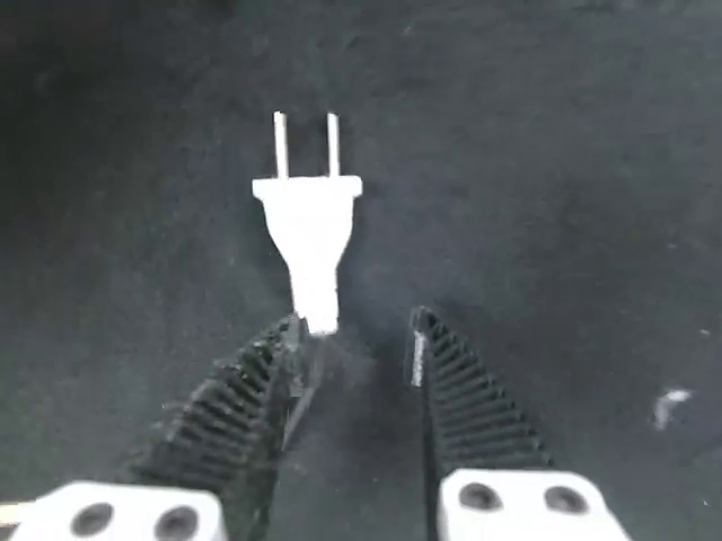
pixel x=261, y=179 further than 80 mm from cam
[A] No
[B] Yes
[B]

the loose white plug at x=307, y=215 further than 200 mm from cam
[A] Yes
[B] No
[B]

pixel x=200, y=207 further than 50 mm from cam
[A] No
[B] Yes
[B]

pixel x=354, y=187 further than 200 mm from cam
[A] Yes
[B] No
[B]

